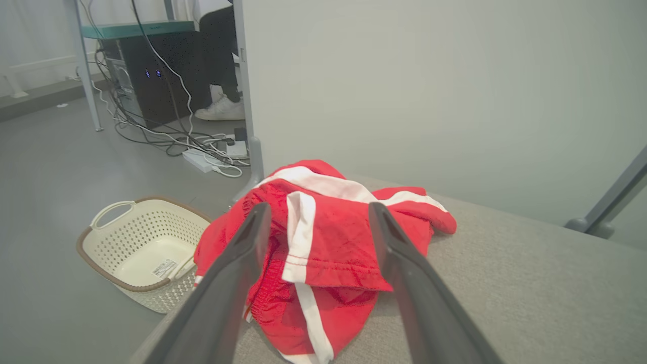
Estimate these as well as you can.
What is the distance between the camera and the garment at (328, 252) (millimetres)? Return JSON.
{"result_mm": 180}

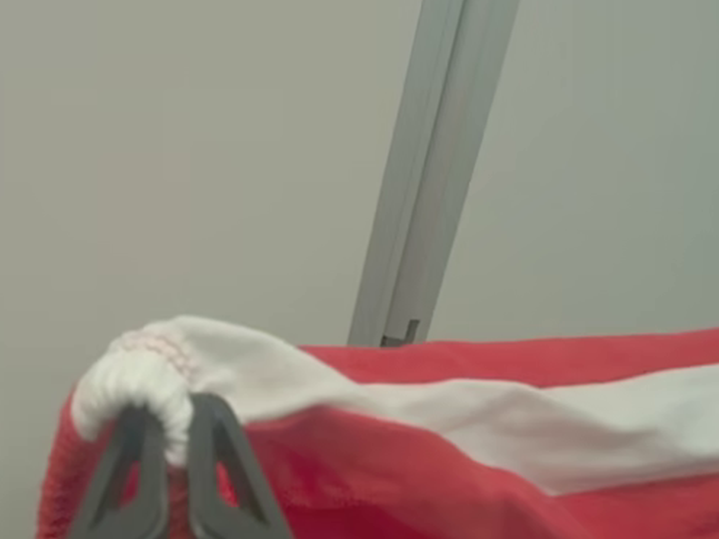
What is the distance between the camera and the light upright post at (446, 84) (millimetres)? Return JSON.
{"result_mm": 445}

